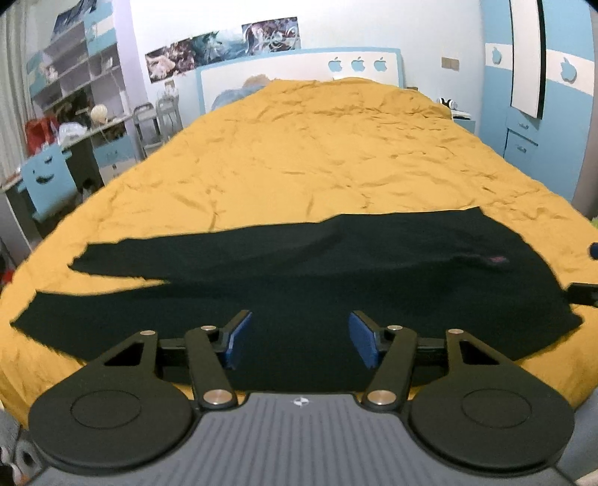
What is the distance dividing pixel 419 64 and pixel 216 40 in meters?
1.526

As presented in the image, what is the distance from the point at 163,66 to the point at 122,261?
1.956m

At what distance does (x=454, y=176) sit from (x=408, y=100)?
3.213 feet

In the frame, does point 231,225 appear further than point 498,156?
No

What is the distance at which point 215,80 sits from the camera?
1.714 metres

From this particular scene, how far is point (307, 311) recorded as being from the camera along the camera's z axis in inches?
12.60

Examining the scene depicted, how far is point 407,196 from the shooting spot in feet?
1.937

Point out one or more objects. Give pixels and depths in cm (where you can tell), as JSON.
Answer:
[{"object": "black pants", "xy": [299, 269]}, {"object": "yellow bedspread", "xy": [318, 157], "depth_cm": 84.0}]

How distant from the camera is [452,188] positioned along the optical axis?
59.4cm

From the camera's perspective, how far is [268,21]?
1.489 metres

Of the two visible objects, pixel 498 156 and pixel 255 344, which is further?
pixel 498 156

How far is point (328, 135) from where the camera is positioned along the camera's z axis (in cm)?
104.1

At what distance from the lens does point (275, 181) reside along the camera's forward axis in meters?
0.707

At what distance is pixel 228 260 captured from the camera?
0.446 m

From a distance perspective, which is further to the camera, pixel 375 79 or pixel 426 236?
pixel 375 79

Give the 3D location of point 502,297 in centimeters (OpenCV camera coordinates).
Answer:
(26.7, 6.3, 28.9)

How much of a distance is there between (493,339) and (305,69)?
1.991 meters

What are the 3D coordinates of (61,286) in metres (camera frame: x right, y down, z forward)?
(-0.470, 0.076, 0.404)
